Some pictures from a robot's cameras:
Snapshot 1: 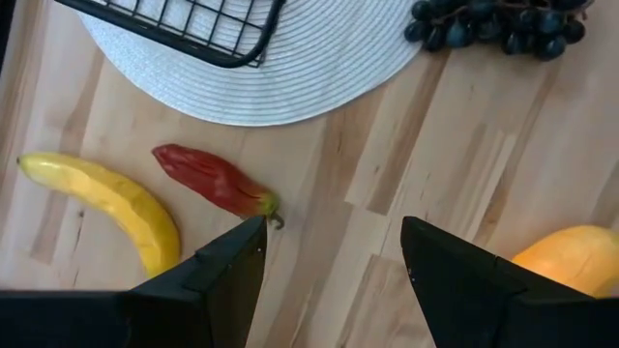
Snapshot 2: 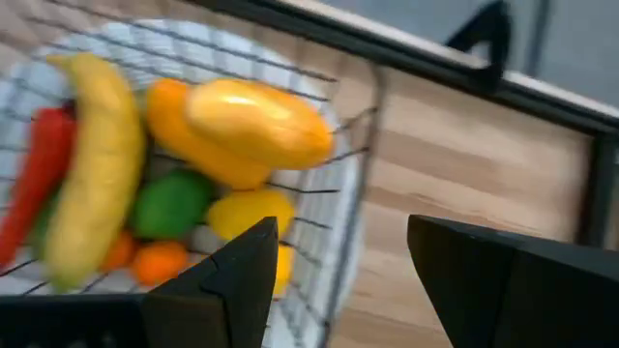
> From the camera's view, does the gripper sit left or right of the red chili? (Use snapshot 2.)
right
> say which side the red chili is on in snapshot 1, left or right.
left
